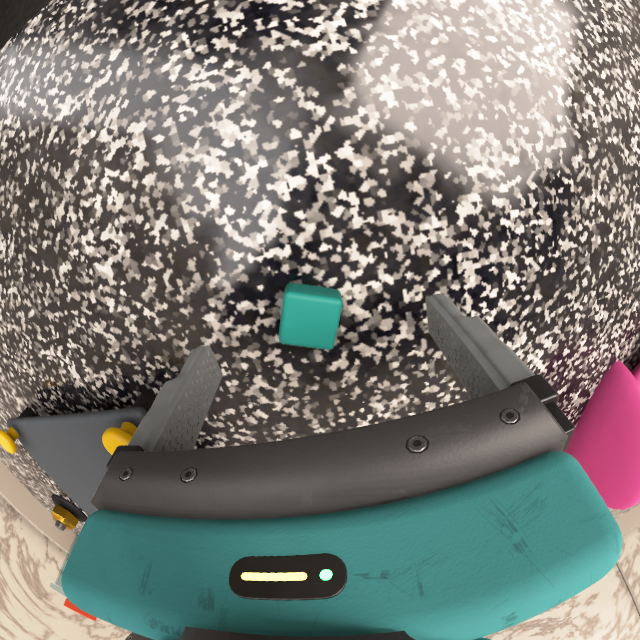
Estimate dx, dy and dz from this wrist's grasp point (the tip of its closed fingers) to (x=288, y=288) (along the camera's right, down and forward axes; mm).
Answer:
(-15, -25, 2)

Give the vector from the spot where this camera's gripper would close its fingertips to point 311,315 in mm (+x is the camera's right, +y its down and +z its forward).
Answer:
(-3, -11, 1)

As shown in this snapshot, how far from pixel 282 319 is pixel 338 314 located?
0.028m

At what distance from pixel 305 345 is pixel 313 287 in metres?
0.031

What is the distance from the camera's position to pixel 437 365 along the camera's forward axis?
19.0 centimetres

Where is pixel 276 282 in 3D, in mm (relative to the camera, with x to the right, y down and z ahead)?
(-24, -20, 165)

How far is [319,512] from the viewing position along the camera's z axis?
0.158 feet

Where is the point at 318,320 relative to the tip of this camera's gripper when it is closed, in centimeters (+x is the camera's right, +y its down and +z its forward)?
(0.0, -0.9, 0.2)

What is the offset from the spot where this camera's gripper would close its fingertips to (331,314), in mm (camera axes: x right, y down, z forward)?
(7, -12, 1)

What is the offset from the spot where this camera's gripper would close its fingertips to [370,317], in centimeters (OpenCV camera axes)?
(3.0, -1.1, 2.2)

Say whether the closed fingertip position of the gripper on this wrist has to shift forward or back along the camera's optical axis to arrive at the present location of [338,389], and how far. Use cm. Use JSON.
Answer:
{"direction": "forward", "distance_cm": 4.4}

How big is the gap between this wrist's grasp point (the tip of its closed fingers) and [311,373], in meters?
0.045

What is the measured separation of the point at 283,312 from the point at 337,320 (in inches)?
1.08

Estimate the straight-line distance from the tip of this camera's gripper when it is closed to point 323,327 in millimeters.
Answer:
7

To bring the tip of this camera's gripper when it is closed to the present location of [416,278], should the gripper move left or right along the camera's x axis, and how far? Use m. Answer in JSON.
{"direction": "right", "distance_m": 0.055}

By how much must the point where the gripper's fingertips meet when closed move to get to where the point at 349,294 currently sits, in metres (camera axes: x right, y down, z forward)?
(0.017, -0.023, 0.016)

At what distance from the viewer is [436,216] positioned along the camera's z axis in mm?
149

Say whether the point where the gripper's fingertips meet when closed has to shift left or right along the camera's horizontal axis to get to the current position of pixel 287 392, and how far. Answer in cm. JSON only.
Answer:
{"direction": "left", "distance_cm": 2.0}

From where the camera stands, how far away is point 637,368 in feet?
0.596

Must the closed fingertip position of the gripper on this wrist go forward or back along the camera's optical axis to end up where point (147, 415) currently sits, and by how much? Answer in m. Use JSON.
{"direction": "back", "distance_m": 0.047}
